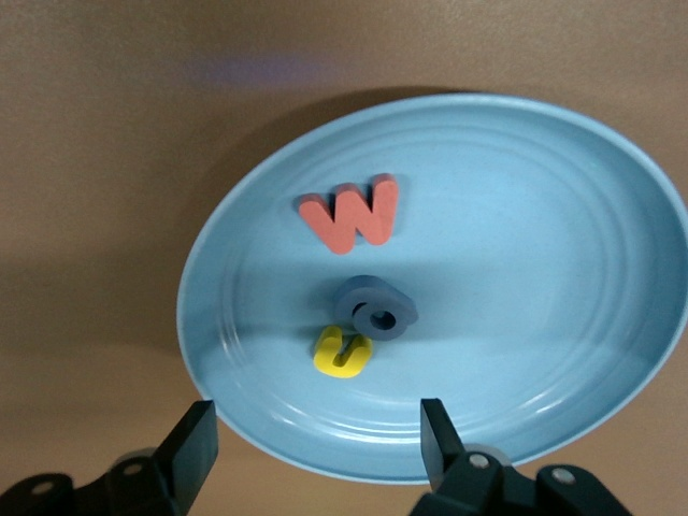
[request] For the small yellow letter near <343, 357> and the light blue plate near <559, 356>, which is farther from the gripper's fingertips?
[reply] light blue plate
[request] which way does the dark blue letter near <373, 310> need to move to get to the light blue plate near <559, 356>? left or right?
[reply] right
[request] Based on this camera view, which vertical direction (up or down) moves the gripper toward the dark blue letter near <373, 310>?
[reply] up
